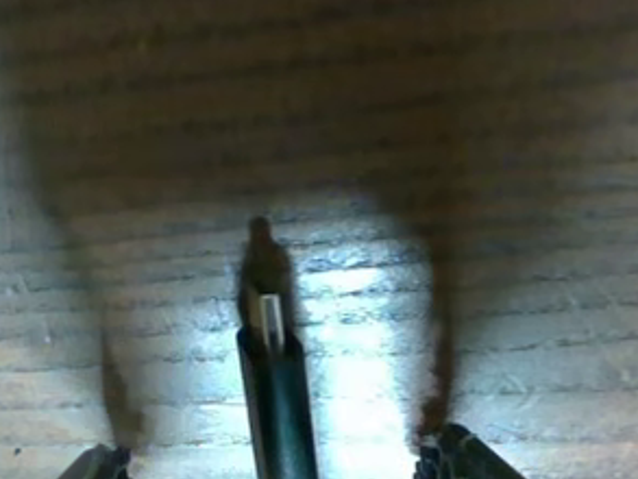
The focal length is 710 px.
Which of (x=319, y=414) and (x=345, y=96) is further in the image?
(x=319, y=414)

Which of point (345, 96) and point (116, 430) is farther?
point (116, 430)

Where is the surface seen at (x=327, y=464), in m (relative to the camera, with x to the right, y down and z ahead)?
(0.001, 0.033, 0.103)

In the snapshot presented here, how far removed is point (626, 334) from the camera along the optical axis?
0.092m

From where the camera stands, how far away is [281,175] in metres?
0.079

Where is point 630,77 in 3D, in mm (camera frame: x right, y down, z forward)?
(31, -16, 74)

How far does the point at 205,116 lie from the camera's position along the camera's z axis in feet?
0.245

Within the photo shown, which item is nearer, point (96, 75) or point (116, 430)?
point (96, 75)

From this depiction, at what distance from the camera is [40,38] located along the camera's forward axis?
7.0 centimetres

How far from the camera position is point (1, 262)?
0.083 meters

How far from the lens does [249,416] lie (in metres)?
0.095

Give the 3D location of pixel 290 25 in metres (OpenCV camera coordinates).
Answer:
(-0.003, -0.021, 0.070)

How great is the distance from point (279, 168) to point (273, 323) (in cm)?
2.0

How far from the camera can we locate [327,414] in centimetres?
9.8

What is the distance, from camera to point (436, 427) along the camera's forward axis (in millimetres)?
100

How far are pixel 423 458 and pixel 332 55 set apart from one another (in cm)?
5.7

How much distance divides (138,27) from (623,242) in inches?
2.34

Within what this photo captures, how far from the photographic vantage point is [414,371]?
9.4cm
